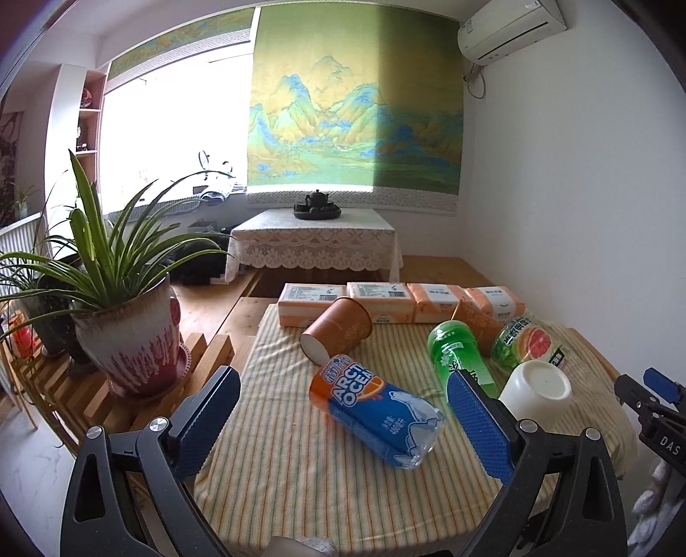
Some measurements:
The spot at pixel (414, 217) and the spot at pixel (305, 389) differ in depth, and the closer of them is the spot at pixel (305, 389).
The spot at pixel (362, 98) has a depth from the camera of 1.38 m.
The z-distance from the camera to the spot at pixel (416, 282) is 1.43 m.
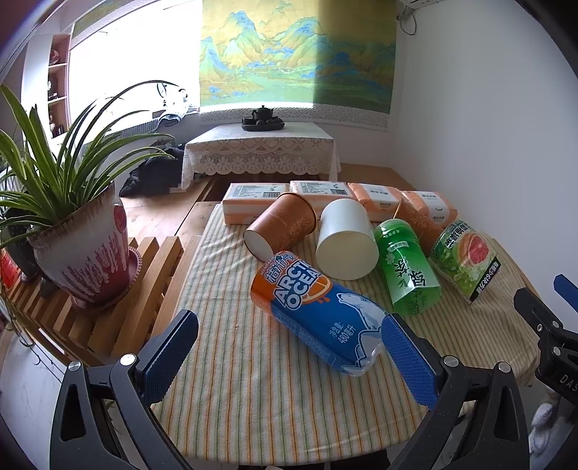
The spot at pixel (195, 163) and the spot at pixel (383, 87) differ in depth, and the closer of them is the spot at pixel (195, 163).
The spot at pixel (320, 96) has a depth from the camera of 1.36 m.
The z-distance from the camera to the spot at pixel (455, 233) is 0.24 m.
